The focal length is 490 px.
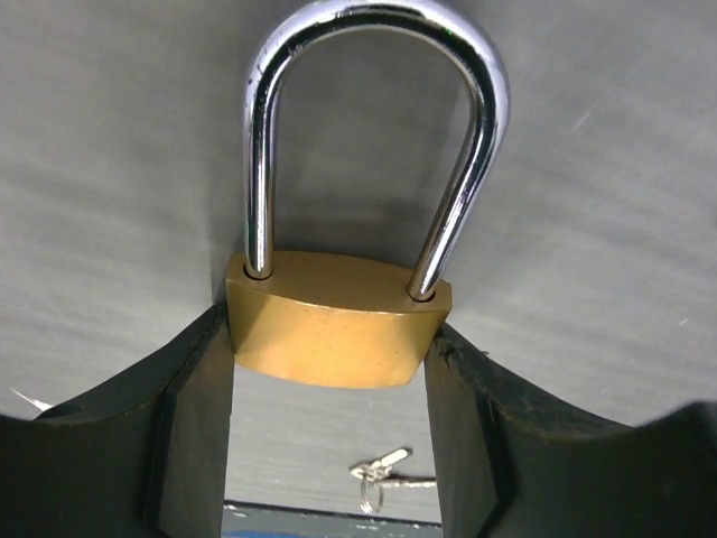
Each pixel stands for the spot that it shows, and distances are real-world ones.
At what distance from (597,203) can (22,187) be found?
0.445ft

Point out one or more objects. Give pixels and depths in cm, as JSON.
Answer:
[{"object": "chrome shackle", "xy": [378, 100], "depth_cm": 9.6}, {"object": "held padlock", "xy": [335, 333], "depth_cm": 12.2}]

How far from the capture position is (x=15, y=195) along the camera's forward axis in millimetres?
110

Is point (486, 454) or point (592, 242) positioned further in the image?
point (592, 242)

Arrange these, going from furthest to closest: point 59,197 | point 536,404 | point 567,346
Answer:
point 567,346 > point 59,197 > point 536,404

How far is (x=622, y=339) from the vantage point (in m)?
0.17

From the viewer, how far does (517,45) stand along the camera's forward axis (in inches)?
3.45

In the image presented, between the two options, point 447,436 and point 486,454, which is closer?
point 486,454

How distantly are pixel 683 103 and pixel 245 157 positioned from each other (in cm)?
8.8

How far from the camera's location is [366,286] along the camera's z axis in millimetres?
124

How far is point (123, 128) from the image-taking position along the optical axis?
9.8 centimetres

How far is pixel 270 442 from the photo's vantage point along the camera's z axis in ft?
0.75

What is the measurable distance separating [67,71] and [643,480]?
108 millimetres

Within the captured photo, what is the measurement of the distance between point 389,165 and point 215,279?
61 millimetres

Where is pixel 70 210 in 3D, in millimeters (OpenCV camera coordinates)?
(-70, -14, 115)

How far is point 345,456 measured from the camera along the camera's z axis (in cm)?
24.4

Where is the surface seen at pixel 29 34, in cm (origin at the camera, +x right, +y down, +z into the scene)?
(-5.8, -4.1, 8.3)

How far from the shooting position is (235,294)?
122 millimetres
